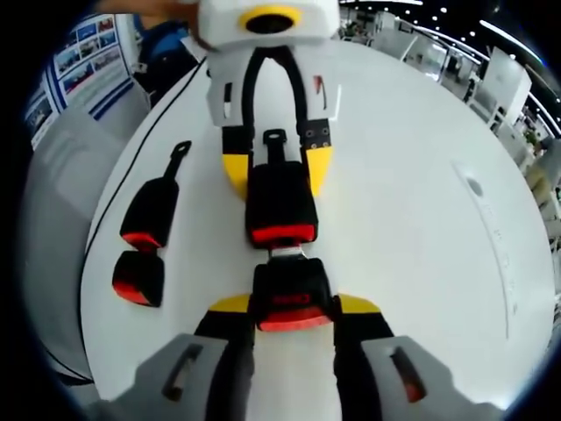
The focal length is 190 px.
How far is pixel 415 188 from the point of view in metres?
0.172

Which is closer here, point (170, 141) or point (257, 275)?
point (257, 275)

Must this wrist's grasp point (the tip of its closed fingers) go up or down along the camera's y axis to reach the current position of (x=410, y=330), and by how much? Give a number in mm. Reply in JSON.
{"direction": "down", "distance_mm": 33}

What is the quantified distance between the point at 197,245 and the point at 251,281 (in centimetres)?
5.9

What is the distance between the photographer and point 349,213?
0.159 meters

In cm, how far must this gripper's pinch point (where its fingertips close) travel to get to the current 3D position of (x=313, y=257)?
3.6

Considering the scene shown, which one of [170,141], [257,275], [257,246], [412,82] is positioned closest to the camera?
[257,275]

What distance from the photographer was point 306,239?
0.133m

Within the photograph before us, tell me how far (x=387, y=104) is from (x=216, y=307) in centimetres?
39.4

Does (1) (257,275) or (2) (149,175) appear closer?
(1) (257,275)

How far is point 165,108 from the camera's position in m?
0.309

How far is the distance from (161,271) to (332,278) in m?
0.143

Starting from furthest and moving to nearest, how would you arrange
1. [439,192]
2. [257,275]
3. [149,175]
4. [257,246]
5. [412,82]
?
[412,82], [149,175], [439,192], [257,246], [257,275]

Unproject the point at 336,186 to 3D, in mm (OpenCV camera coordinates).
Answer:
(47, -27, 174)

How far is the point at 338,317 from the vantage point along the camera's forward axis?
8.2cm

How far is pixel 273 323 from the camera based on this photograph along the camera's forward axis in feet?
0.312

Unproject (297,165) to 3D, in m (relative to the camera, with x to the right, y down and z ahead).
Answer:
(0.009, -0.042, 0.156)

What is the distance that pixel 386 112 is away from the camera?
25.4 cm

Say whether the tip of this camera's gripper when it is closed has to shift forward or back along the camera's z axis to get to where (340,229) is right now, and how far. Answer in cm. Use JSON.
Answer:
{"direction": "forward", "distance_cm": 2.6}

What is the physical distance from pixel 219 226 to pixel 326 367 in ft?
0.477

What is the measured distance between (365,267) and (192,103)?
412 millimetres

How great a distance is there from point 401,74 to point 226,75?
2.344 feet

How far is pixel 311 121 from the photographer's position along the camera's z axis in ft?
0.416

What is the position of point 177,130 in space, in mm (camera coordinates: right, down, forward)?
(-183, -140, 245)

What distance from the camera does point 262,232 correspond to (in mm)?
125

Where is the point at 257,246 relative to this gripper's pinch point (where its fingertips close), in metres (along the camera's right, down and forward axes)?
(-0.027, -0.038, 0.015)

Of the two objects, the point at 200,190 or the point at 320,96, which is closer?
the point at 320,96
